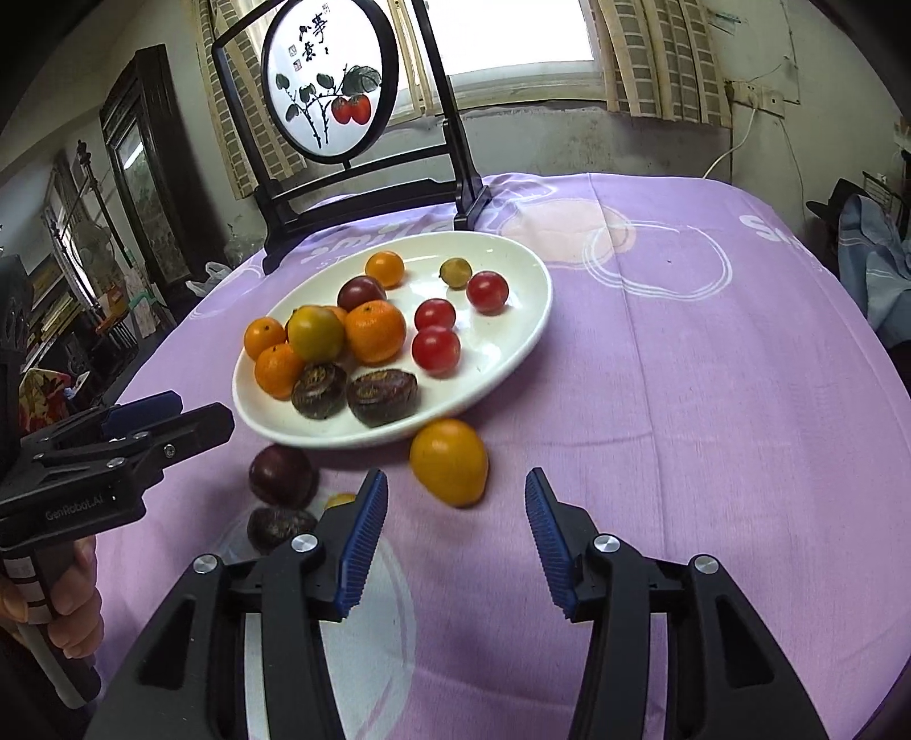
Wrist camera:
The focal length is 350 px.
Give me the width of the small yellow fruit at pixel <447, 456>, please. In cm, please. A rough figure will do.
4 cm.
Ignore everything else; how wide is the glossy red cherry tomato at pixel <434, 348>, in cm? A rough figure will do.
3 cm.
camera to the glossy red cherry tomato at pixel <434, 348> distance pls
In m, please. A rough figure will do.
0.21 m.
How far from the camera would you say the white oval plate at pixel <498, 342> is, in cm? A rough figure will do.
23 cm.
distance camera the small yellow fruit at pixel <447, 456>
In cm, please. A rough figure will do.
15 cm.
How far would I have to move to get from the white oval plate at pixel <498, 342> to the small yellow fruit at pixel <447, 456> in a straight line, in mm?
105 mm.
